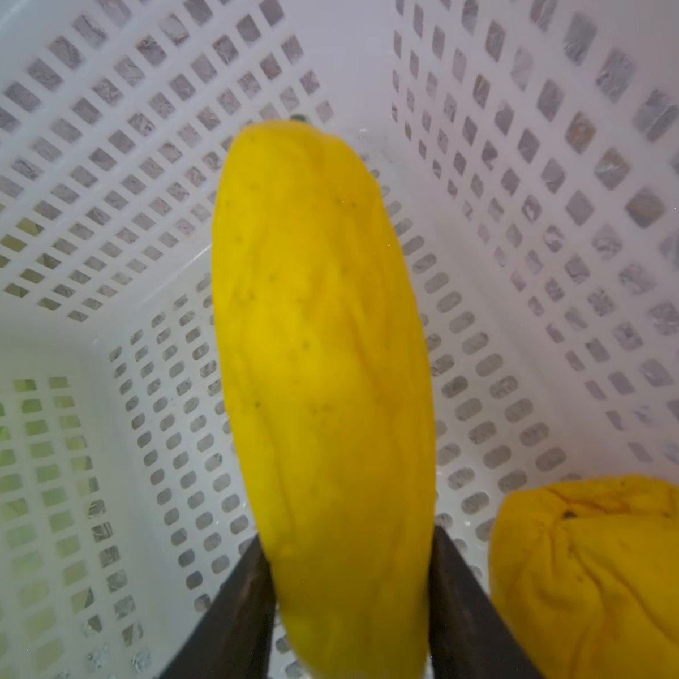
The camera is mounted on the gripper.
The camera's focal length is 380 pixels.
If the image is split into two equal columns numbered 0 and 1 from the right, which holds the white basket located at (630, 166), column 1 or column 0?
Column 0.
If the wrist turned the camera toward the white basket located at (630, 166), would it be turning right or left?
Right.
